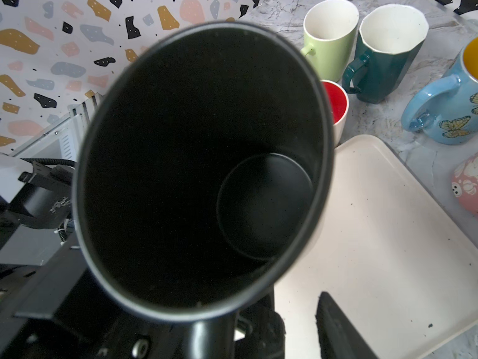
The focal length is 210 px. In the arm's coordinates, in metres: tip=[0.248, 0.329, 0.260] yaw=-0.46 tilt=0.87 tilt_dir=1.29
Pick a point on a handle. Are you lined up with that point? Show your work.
Handle: at (208, 339)
Spot straight below the gripper: (260, 304)
Gap right in the picture: about -0.006 m
Gap up in the picture: about -0.004 m
Picture right, in the arm's axes = (cos(yaw), sin(yaw)) = (cos(-0.46), sin(-0.46)) = (0.896, -0.444)
Picture up, in the arm's axes = (-sin(yaw), cos(yaw)) = (0.444, 0.896)
Move = gap right * picture right + gap up * picture up = -0.006 * (0.896, -0.444) + (-0.004) * (0.444, 0.896) = (-0.007, -0.001) m
Goal = tip + move = (0.248, 0.329) + (-0.007, -0.001) = (0.241, 0.328) m
Distance to move = sqrt((-0.007)^2 + (-0.001)^2) = 0.007 m
Lined up (within 0.02 m)? 0.007 < 0.02, so yes
